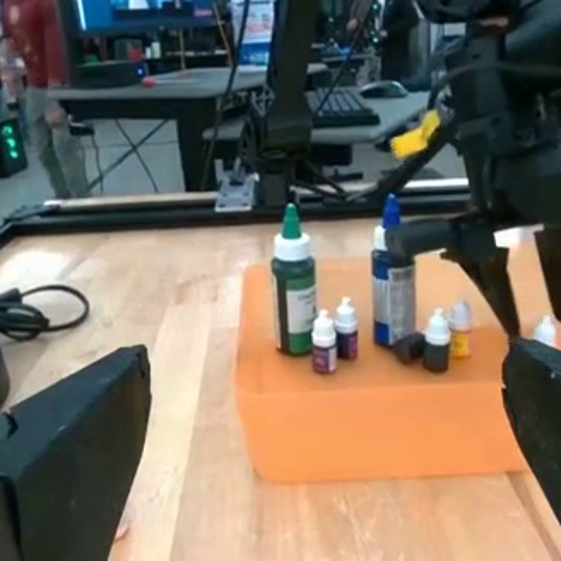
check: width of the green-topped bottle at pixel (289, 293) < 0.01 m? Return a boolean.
false
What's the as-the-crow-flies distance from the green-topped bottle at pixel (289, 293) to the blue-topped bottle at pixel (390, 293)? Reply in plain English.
They're about 0.075 m apart.
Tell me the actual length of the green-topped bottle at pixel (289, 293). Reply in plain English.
Probably 0.118 m.
